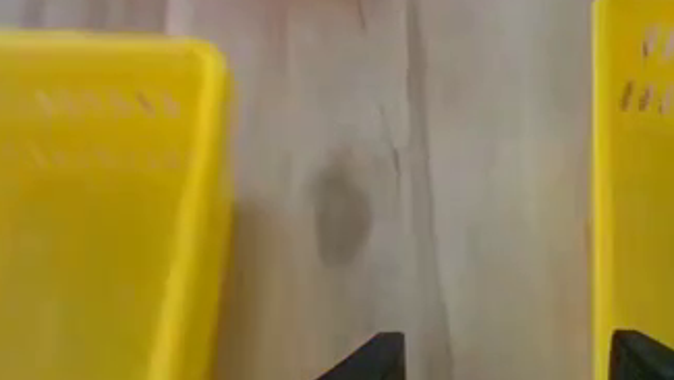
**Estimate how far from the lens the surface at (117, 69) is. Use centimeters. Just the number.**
19.2

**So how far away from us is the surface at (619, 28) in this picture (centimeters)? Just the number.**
19.4

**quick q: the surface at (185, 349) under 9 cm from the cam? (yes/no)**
No.

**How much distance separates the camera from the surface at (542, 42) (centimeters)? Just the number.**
24.7

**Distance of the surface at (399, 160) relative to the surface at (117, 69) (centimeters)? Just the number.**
9.1

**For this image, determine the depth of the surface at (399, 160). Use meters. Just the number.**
0.233

